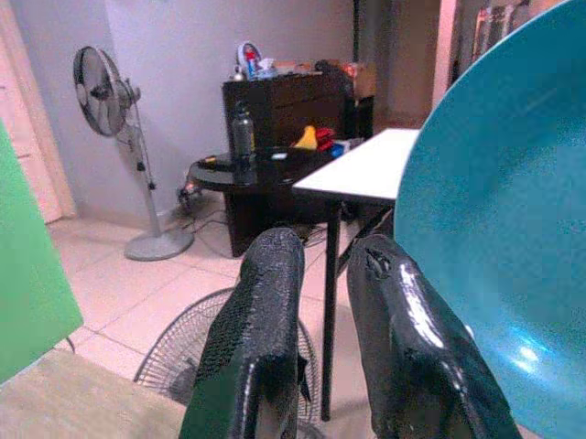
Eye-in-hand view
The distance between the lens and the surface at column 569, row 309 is 166 millimeters.
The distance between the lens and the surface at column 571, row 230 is 165 millimeters.
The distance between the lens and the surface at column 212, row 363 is 61 millimeters.
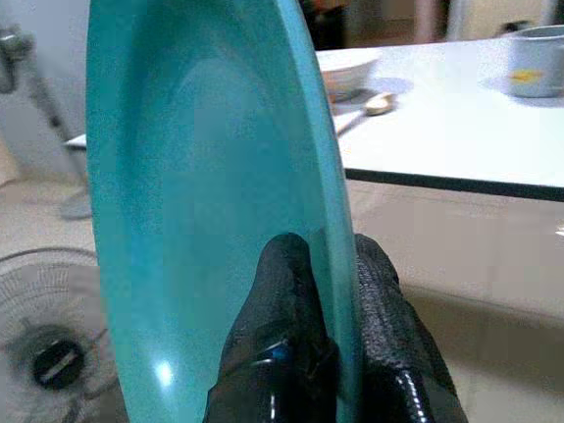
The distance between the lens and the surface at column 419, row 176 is 418 millimeters.
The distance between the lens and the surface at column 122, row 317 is 200 millimeters.
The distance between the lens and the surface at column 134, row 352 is 195 millimeters.
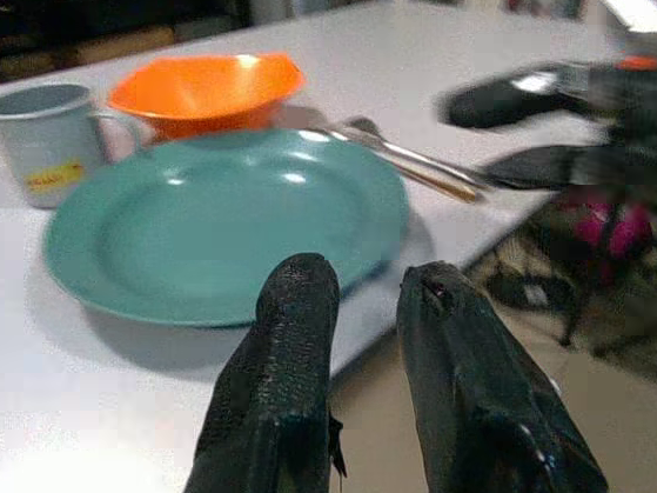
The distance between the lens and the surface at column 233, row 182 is 377 millimeters.
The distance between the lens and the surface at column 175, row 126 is 387 millimeters.
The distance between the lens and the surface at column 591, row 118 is 208 millimeters.
